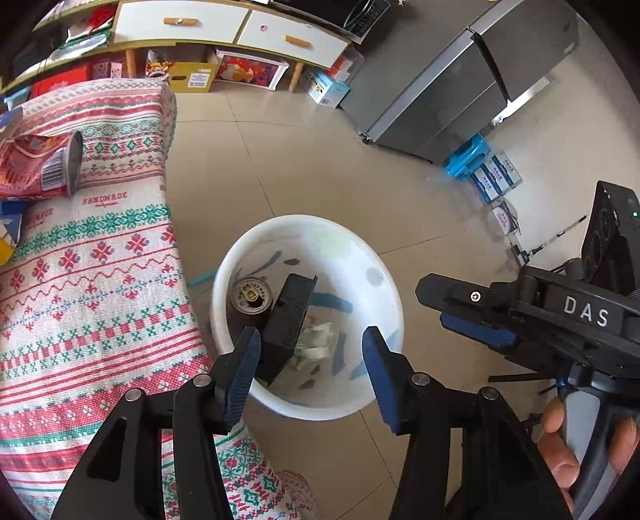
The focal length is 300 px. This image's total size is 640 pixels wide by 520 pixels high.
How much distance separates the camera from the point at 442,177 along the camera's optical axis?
62.26 inches

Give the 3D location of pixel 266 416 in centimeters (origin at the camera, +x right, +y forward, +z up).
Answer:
(-9.0, 42.4, -28.7)

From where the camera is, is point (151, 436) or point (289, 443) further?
point (289, 443)

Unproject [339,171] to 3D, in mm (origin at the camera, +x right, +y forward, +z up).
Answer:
(104, 875, 373)

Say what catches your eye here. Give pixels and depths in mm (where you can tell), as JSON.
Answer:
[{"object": "white-drawer cabinet", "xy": [180, 24]}, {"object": "cloth-covered table", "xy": [100, 280], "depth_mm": 120}, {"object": "drink can", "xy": [251, 296], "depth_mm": 281}, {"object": "grey fridge", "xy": [459, 88], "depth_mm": 770}, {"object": "crushed red canister", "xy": [40, 168]}, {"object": "white bin", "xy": [308, 219], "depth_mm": 243}]

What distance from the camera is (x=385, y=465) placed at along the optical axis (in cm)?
48.4

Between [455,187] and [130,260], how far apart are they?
209.0 cm

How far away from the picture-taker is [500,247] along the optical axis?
182.7 centimetres

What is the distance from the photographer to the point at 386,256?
0.80m

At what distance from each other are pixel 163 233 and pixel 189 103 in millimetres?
822

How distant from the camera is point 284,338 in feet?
0.77

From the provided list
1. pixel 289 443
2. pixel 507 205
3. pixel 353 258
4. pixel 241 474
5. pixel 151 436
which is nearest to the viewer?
pixel 151 436

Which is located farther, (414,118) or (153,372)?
(414,118)

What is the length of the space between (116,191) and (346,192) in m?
0.77

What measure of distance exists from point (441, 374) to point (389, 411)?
84.8 cm

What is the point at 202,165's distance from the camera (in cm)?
58.4

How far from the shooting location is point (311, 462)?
0.41 m

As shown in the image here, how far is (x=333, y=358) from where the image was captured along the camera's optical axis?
1.035ft
